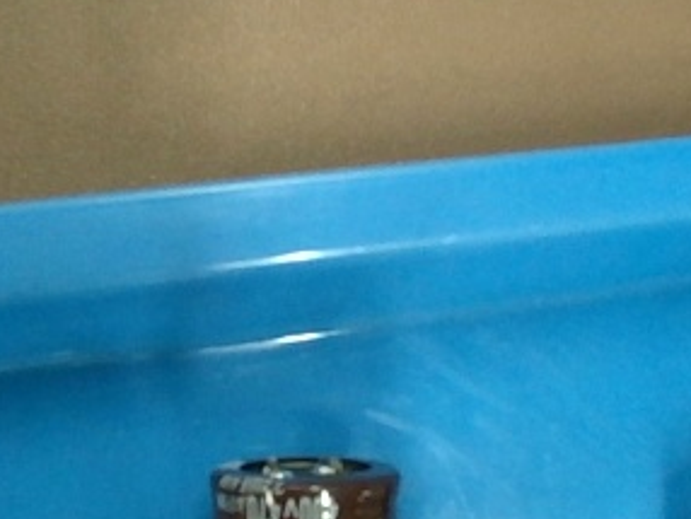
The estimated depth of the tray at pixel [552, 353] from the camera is 6.9 in.
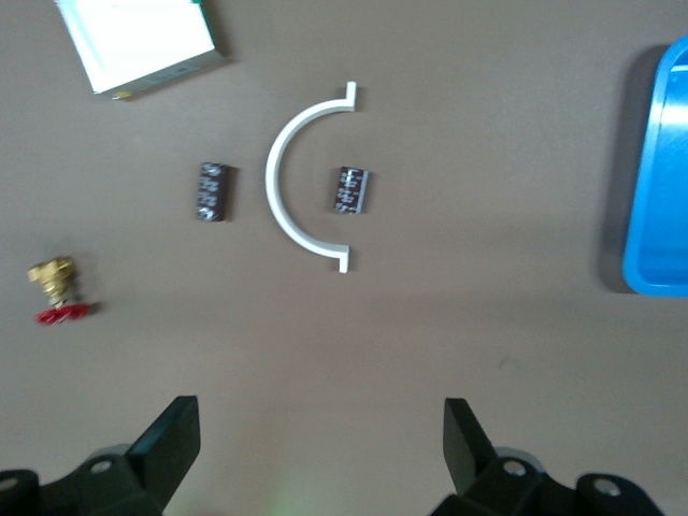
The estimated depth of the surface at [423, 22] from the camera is 16.8 in.
